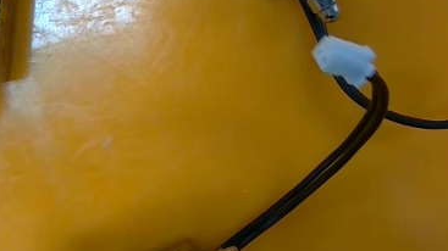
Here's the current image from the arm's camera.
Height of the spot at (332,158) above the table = 0 cm
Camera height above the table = 11 cm
